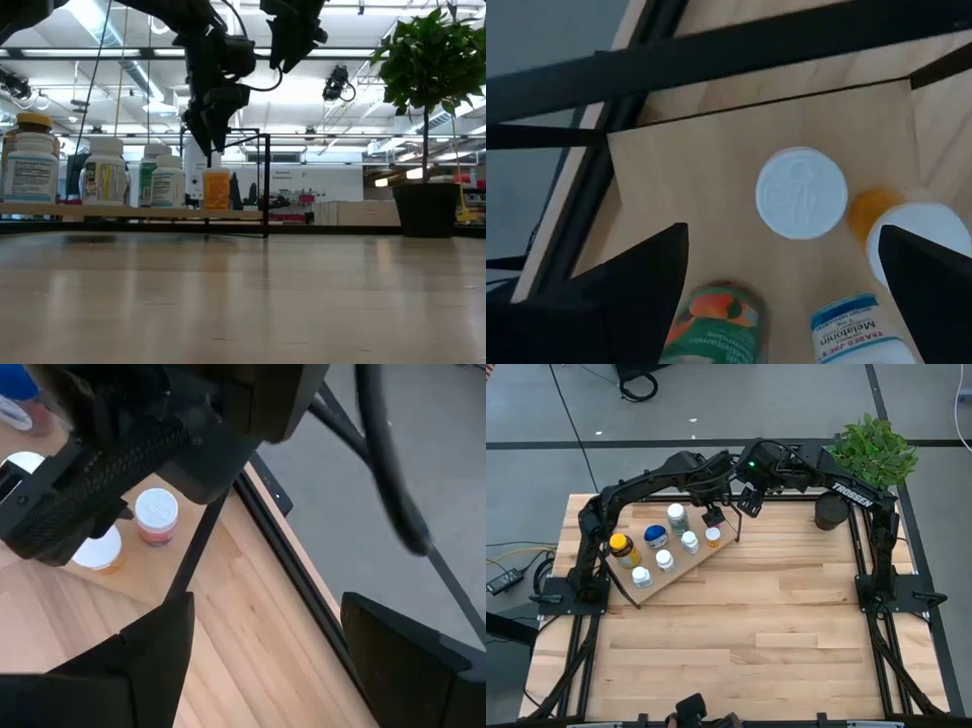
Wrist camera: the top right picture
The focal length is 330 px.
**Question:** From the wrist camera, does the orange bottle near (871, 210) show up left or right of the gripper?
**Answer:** Hmm, right.

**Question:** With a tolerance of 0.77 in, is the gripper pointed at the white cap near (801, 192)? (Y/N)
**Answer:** Y

